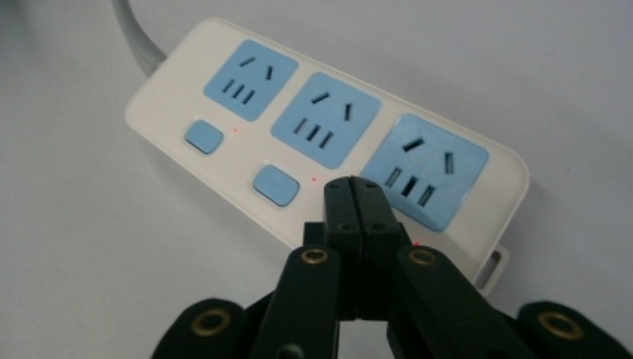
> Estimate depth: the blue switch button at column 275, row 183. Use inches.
4.9 in.
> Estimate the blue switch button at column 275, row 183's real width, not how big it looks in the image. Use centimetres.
1.1 cm.
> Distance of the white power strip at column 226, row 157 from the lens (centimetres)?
13.2 cm.
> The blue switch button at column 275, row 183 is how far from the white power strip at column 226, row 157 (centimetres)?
2.5 cm.
